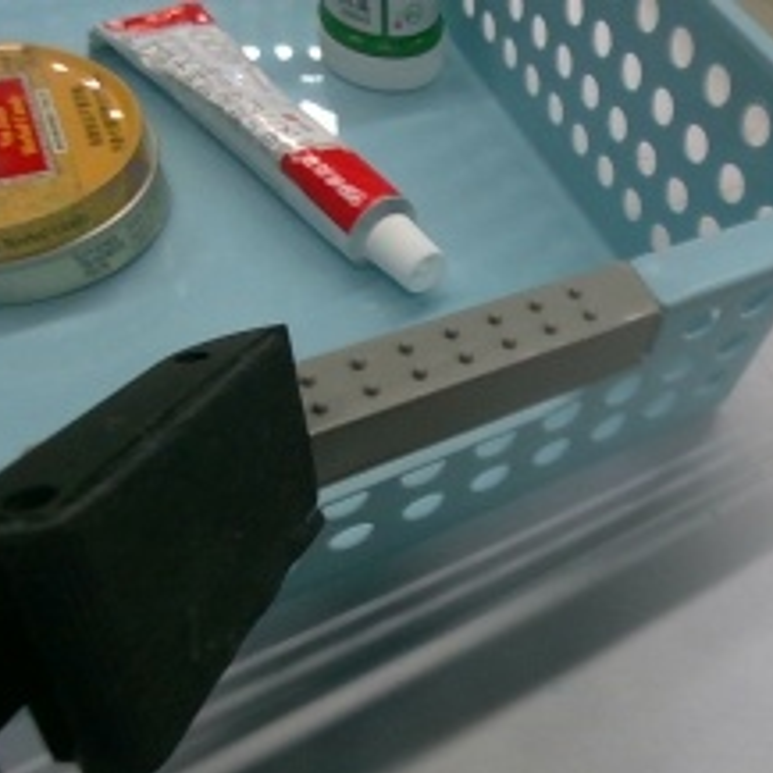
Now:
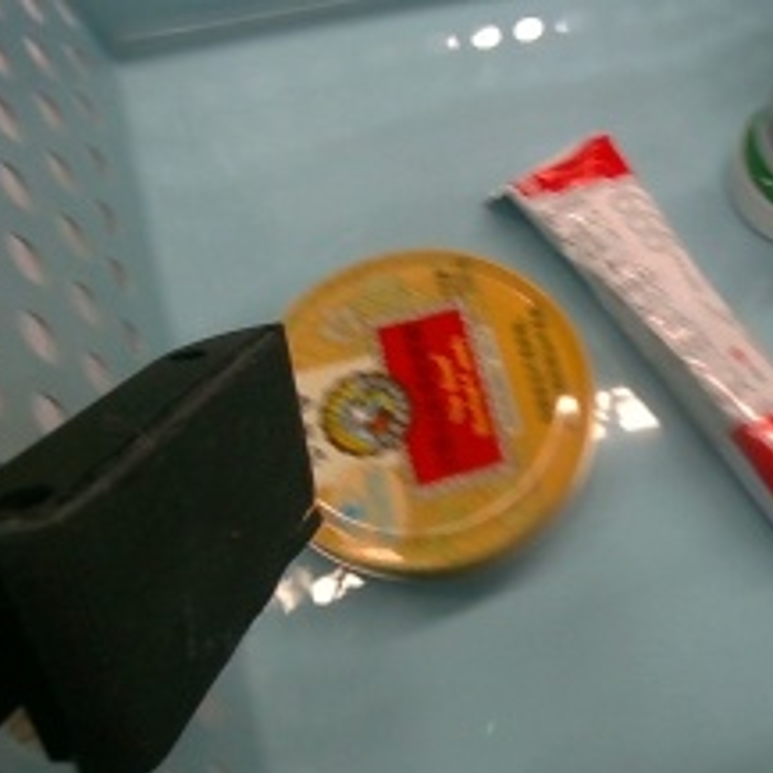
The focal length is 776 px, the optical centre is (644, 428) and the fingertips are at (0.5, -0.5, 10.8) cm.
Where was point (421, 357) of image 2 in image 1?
out of view
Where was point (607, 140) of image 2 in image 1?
[194, 5]
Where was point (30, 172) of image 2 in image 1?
out of view
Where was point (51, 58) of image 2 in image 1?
out of view
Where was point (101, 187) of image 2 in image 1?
out of view
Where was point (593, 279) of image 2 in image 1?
[165, 79]
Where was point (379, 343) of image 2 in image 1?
out of view
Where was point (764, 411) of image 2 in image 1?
[306, 145]
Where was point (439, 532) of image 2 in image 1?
out of view
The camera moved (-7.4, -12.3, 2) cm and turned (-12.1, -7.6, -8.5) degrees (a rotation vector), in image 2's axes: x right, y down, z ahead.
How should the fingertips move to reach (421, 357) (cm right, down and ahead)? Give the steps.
Match in image 1: out of view, so can't triangulate
Depth: about 16.1 cm
Right of the camera = (x - centre x) * depth / focal length = (421 - 644) * 16.1 / 776 = -4.6 cm
Down from the camera = (y - centre y) * depth / focal length = (357 - 428) * 16.1 / 776 = -1.5 cm
Offset = (right, down, depth) - fingertips = (-4.6, -1.5, 16.1) - (0.5, -0.5, 10.8) = (-5.1, -1.0, 5.3) cm
Would closing now pinch that exact spot? no
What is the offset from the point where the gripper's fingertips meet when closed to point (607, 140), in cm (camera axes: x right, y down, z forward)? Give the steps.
Match in image 1: (194, 5)
Lens distortion: small
Corrected for the turn = (194, 5) rotated by (12.1, 7.6, 8.5) degrees = (348, -265)
Shift in y = -265 - 140 = -405 px
Pixels from centre = -265 - 428 = -693 px
Depth = (focal length * move down - pixels from centre * move ahead) / shift = (776 * (-12.3) - (-693) * 2) / (-405) = (-9544.8 - (-1386)) / (-405) = -8158.8 / (-405) = 20.1 cm
Right of the camera = (x - centre x) * depth / focal length = (607 - 644) * 20.1 / 776 = -1.0 cm
Down from the camera = (y - centre y) * depth / focal length = (140 - 428) * 20.1 / 776 = -7.5 cm
Offset = (right, down, depth) - fingertips = (-1.0, -7.5, 20.1) - (0.5, -0.5, 10.8) = (-1.5, -7.0, 9.3) cm
Would closing now pinch that exact spot? no
